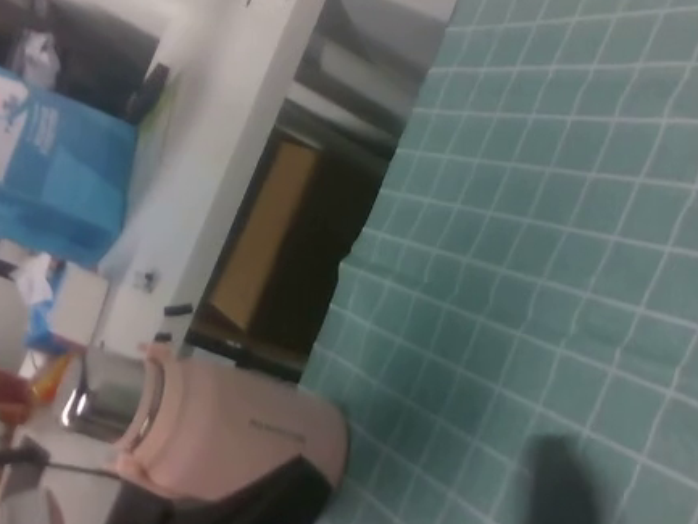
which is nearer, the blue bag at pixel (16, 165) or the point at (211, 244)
The point at (211, 244) is closer to the camera.
